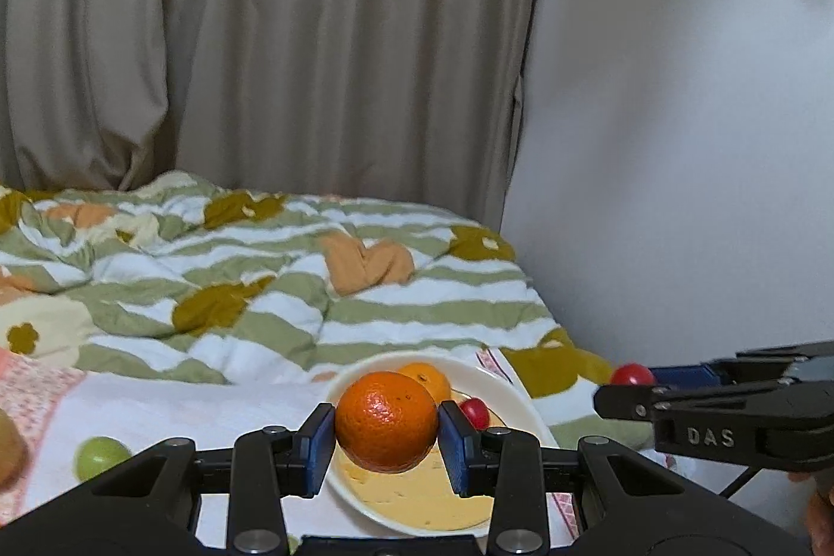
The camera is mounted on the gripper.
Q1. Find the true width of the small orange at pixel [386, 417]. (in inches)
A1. 1.3 inches

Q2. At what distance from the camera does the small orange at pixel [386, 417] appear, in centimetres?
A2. 13.3 centimetres

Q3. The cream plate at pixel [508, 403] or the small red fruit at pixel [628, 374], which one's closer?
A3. the small red fruit

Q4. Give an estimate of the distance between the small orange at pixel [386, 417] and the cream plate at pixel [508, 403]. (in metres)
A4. 0.303 metres

